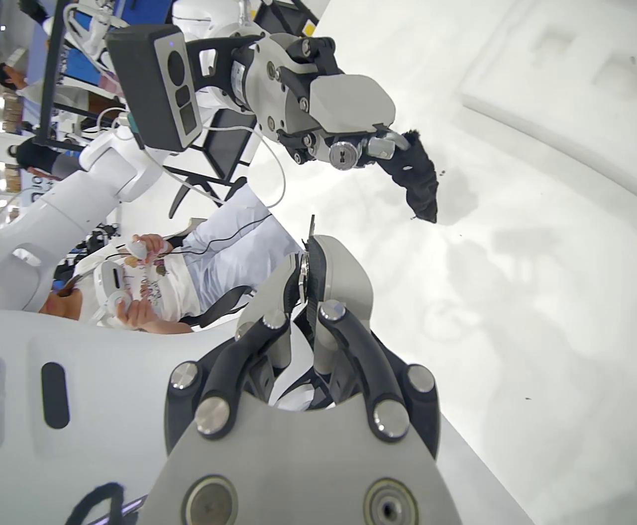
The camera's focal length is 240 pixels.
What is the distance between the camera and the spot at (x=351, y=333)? 7.9 centimetres
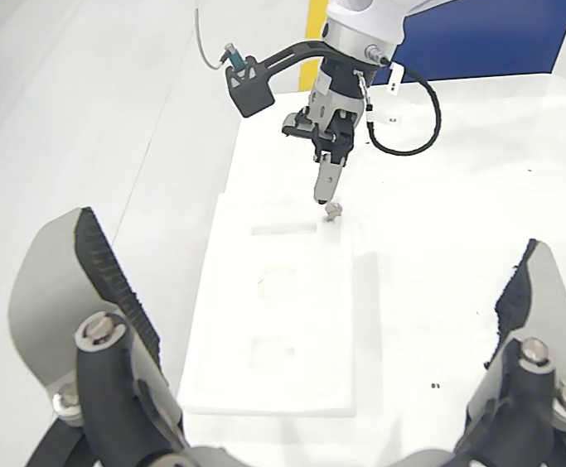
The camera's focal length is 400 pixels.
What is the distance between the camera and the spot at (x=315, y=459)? 43.4 centimetres
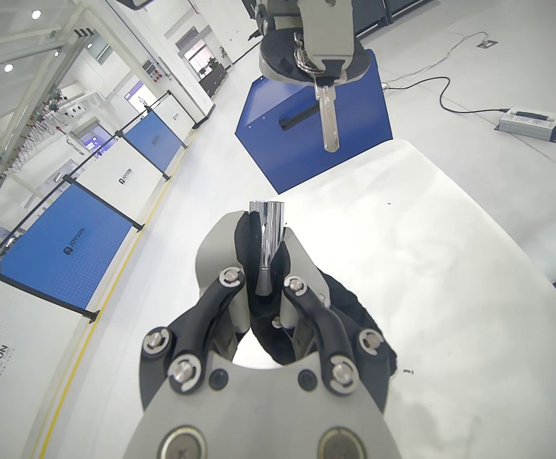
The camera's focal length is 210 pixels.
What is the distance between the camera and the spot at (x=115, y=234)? 295.5 centimetres
